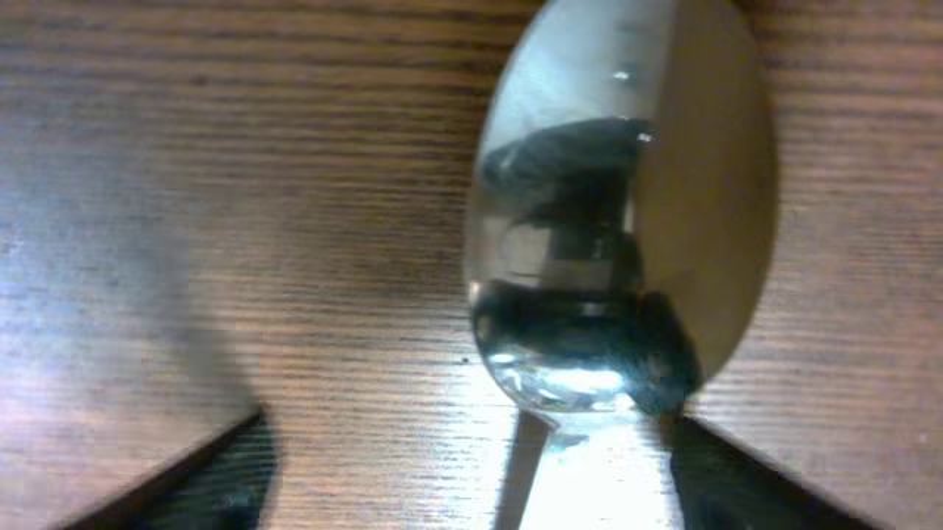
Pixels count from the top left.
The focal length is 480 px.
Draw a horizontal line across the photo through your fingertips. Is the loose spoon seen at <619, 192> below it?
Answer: No.
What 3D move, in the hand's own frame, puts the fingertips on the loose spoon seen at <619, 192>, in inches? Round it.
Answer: Right: 1 inch, then up: 2 inches, then back: 0 inches.
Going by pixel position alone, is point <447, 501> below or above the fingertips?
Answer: In the picture, point <447, 501> is below the fingertips.
